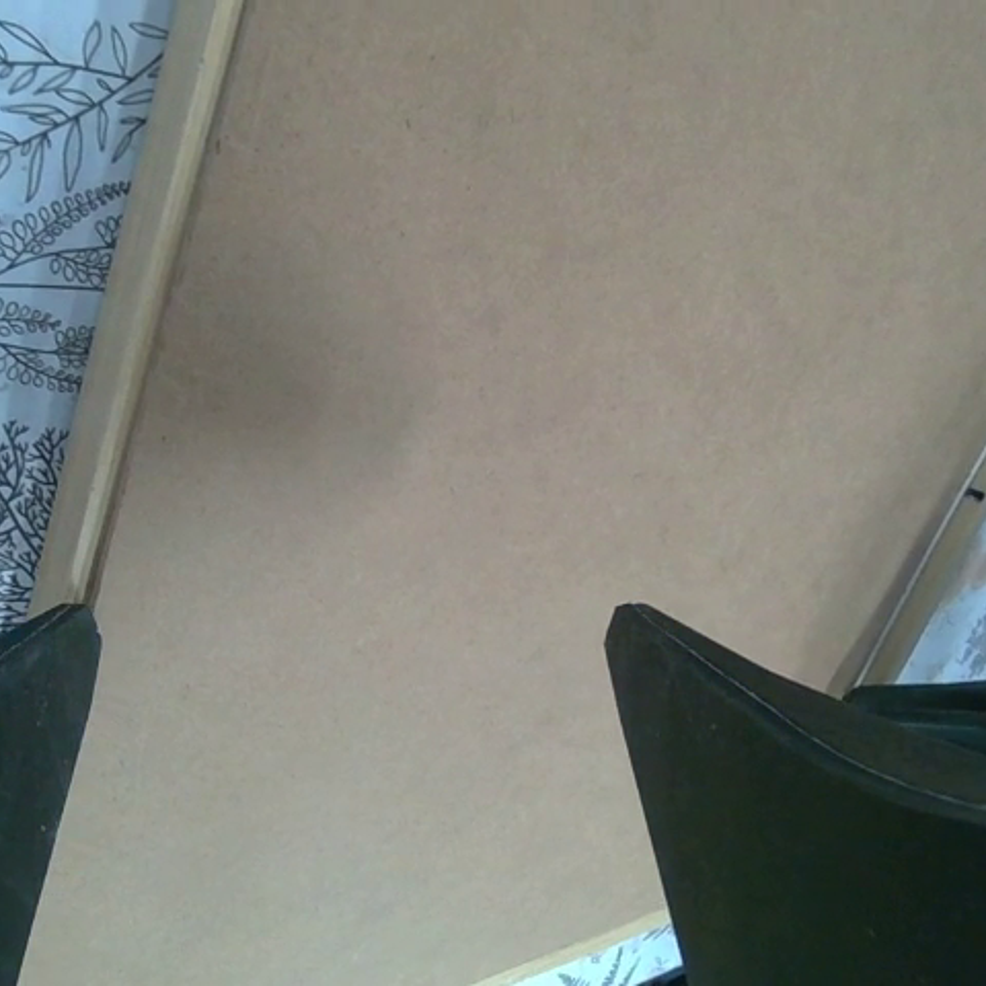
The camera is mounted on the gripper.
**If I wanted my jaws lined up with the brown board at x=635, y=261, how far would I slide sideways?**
65 millimeters to the right

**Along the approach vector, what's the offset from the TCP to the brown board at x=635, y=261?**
95 millimeters

